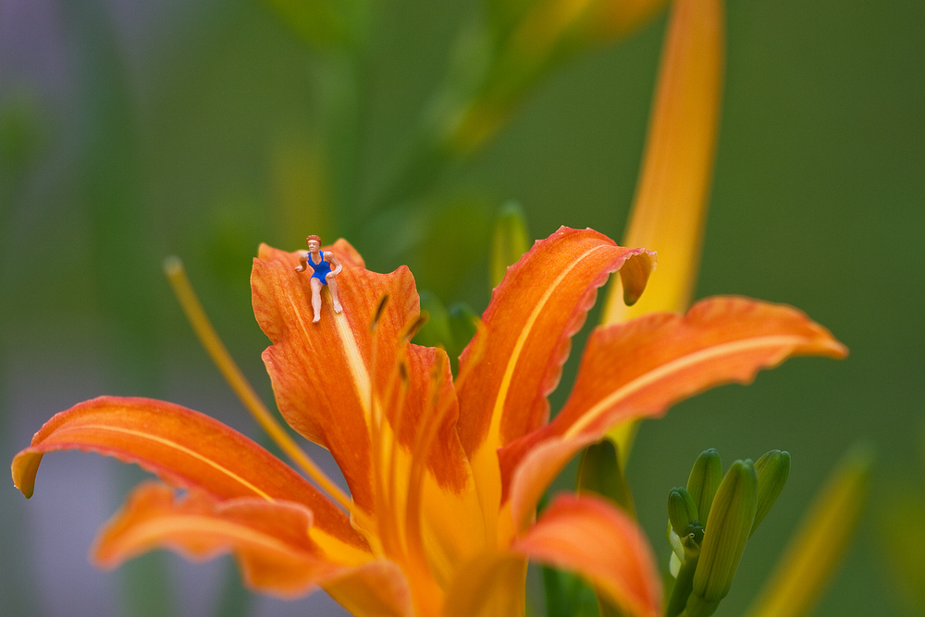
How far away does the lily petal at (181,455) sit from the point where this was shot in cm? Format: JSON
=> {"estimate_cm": 25.7}
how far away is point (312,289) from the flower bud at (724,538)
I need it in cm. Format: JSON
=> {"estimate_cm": 10.2}
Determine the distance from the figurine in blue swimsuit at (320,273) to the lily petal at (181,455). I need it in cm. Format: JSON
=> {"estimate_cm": 5.1}
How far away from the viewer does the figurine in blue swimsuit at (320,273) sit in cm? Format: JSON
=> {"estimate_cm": 28.3}
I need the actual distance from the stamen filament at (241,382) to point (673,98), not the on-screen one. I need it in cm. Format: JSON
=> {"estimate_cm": 13.5}
